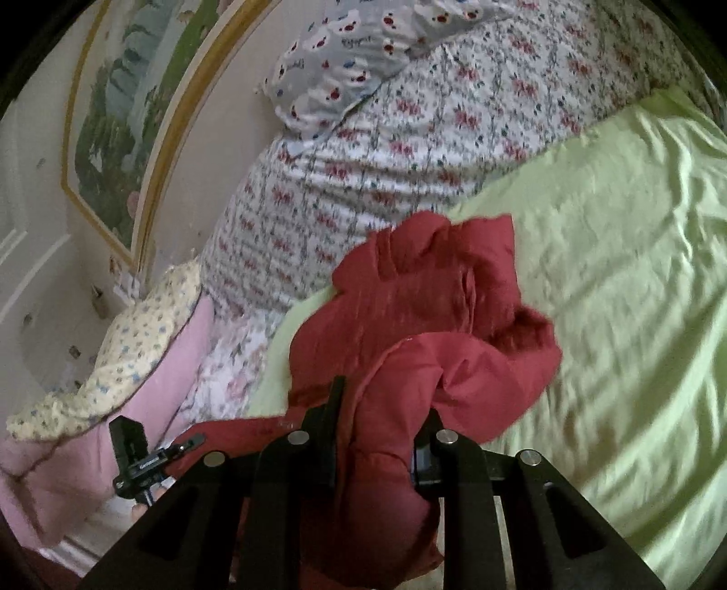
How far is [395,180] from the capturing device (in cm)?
52.7

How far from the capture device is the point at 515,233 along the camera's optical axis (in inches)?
14.97

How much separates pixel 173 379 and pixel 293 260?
53.2 cm

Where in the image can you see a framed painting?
(122, 113)

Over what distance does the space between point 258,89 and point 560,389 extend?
3.050 ft

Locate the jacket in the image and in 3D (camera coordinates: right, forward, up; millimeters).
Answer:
(422, 318), at (66, 339, -9)

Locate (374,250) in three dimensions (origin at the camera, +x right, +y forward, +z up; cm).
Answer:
(1.1, 53.0, 11.7)

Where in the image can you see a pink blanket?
(67, 454)

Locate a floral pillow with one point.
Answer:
(346, 59)

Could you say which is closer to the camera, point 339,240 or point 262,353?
point 339,240

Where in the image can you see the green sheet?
(613, 294)

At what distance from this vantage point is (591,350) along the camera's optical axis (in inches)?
8.00

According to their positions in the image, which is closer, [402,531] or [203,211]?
[402,531]

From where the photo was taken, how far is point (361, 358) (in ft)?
1.25

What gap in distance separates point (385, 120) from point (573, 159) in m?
0.37

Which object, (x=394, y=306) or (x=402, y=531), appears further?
(x=394, y=306)

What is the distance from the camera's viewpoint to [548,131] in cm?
37.3

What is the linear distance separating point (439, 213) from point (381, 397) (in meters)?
0.54

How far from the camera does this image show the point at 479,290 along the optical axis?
30.2cm

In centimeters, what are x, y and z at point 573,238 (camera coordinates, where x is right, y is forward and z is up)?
(27.1, 28.8, 9.7)

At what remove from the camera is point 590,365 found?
196 mm

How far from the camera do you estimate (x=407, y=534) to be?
0.202 ft
